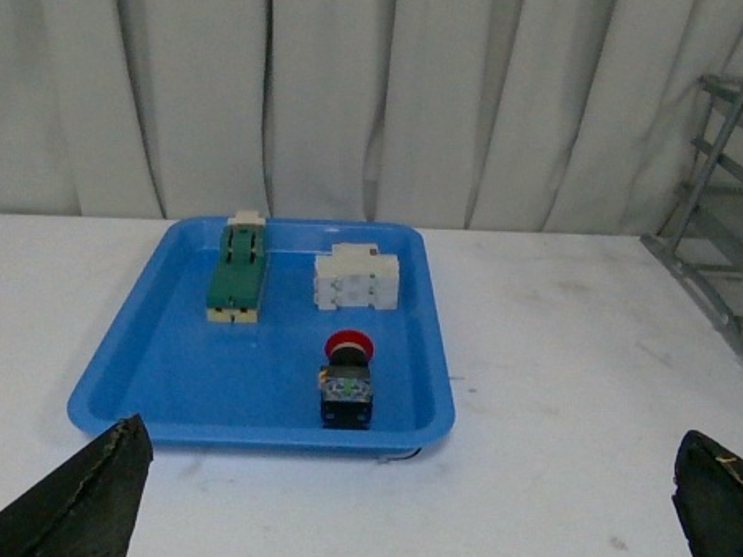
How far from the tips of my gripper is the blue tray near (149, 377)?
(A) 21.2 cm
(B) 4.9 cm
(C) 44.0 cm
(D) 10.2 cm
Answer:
(C) 44.0 cm
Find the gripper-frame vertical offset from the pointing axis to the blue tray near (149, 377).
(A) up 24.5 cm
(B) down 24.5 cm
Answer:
(B) down 24.5 cm
